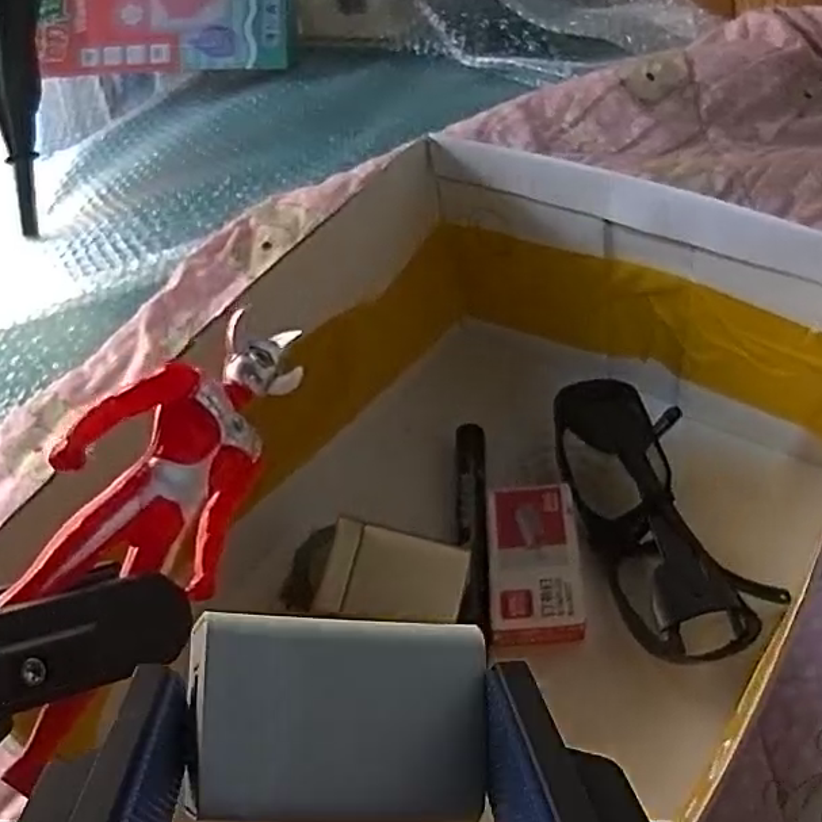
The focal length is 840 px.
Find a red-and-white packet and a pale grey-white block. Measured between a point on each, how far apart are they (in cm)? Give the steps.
Red-and-white packet: pixel (539, 555), depth ≈ 33.0 cm
Pale grey-white block: pixel (343, 731), depth ≈ 11.3 cm
Offset in the image plane ≈ 8.5 cm
Depth offset = 33.0 - 11.3 = 21.7 cm
Straight-line distance = √(offset in the image plane² + depth offset²) = √(8.5² + 21.7²) = 23.3 cm
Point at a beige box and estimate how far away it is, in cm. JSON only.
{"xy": [404, 576], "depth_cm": 29.5}
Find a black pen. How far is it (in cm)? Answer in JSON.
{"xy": [471, 494], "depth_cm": 36.2}
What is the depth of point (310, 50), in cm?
78.2
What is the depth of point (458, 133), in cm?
50.9
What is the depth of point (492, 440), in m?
0.39
